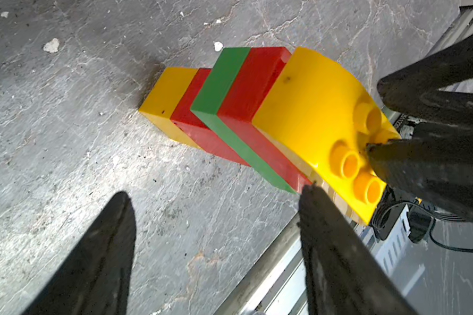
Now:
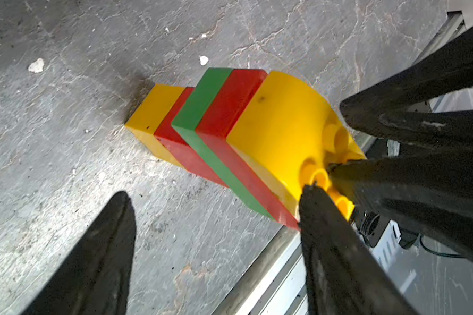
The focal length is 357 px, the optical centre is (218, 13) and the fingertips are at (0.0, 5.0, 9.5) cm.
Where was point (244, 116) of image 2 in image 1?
[269, 97]
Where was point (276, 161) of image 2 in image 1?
[303, 143]
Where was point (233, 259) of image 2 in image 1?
[245, 247]
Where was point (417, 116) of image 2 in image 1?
[461, 96]
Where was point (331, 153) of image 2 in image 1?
[364, 134]
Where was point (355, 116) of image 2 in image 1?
[393, 95]
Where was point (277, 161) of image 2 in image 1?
[304, 143]
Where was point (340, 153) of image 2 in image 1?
[373, 134]
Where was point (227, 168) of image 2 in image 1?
[250, 149]
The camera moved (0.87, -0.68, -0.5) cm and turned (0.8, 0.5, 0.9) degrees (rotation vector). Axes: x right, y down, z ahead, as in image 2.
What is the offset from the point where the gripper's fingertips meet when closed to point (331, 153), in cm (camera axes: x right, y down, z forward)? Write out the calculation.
Same point in image 1: (364, 134)
Lens distortion: small
Without the rotation = (364, 134) rotated by (-0.8, -0.5, -0.9) degrees = (363, 137)
Disparity in x = 363 - 331 = 32 px
Pixels from centre = 363 - 218 = 145 px
Depth = (focal length * move right - pixels from centre * move ahead) / disparity = (357 * 0.87 - 145 * (-0.5)) / 32 = (310.59 - (-72.5)) / 32 = 383.09 / 32 = 12.0 cm
Right of the camera ~ 3.8 cm
Down from the camera ~ 4.4 cm
From the fingertips = (right, down, depth) - fingertips = (3.8, 4.4, 12.0) - (0.0, 5.0, 9.5) = (3.8, -0.6, 2.5) cm
Between the fingers? no
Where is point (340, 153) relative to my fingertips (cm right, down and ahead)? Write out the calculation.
Same point in image 1: (373, 134)
Lens distortion: small
Without the rotation = (373, 134) rotated by (-0.8, -0.5, -0.9) degrees = (372, 137)
Disparity in x = 372 - 340 = 32 px
Pixels from centre = 372 - 218 = 154 px
Depth = (focal length * move right - pixels from centre * move ahead) / disparity = (357 * 0.87 - 154 * (-0.5)) / 32 = (310.59 - (-77)) / 32 = 387.59 / 32 = 12.1 cm
Right of the camera ~ 4.2 cm
Down from the camera ~ 4.4 cm
From the fingertips = (right, down, depth) - fingertips = (4.2, 4.4, 12.1) - (0.0, 5.0, 9.5) = (4.2, -0.6, 2.6) cm
Between the fingers? no
